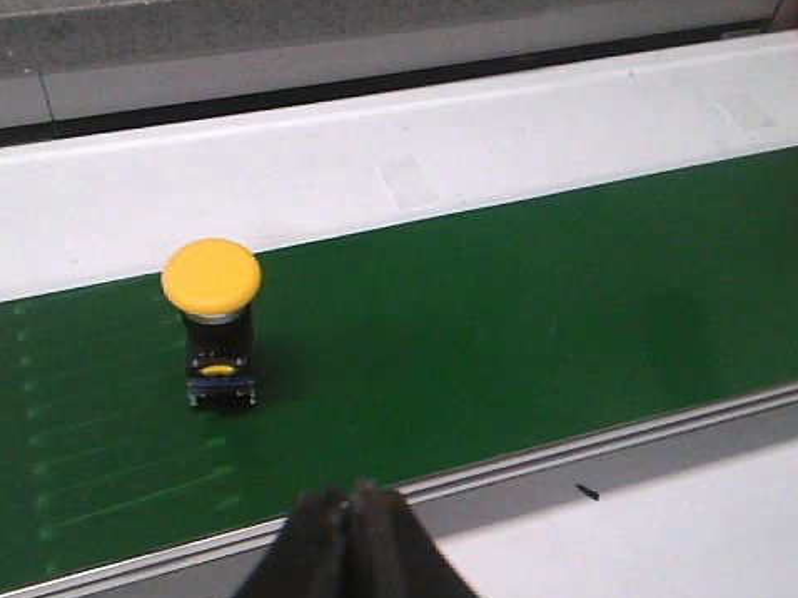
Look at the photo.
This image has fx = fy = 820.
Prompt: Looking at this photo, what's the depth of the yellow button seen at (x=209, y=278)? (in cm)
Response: 30.8 cm

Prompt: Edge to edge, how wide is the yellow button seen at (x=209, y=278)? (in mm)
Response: 37 mm

